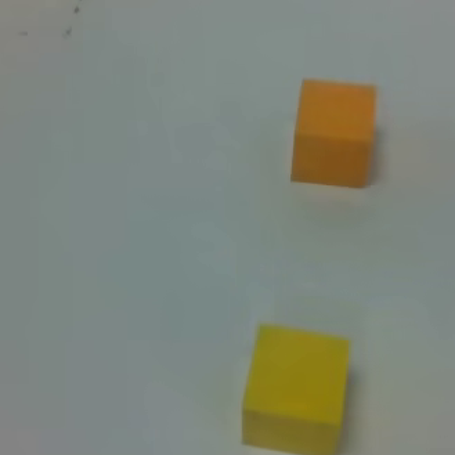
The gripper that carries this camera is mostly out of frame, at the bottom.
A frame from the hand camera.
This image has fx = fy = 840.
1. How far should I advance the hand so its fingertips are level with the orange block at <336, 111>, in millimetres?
335 millimetres
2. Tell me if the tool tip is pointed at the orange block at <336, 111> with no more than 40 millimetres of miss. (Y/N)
N
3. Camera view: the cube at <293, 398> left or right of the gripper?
right
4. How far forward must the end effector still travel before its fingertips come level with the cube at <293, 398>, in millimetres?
192 millimetres
